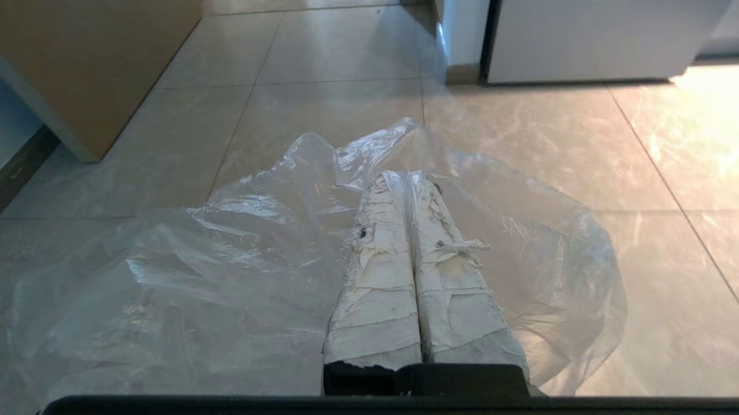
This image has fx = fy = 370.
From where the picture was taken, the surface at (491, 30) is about 1131 millimetres away.
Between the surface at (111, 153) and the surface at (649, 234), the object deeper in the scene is the surface at (111, 153).
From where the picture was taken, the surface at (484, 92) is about 1258 millimetres away.
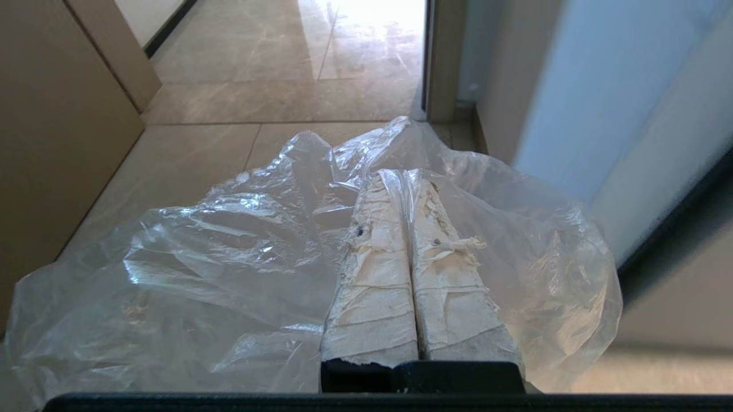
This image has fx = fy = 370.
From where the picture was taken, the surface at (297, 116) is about 1249 millimetres away.
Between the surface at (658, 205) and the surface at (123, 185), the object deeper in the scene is the surface at (123, 185).
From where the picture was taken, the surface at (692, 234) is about 437 millimetres away.
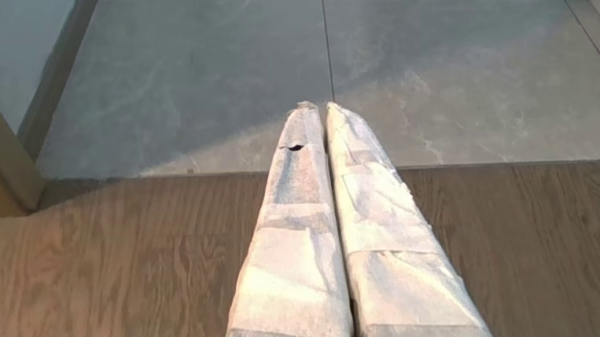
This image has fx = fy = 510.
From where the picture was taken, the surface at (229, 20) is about 1278 millimetres away.
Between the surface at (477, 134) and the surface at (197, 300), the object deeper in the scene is the surface at (477, 134).
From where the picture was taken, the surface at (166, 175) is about 965 millimetres away.
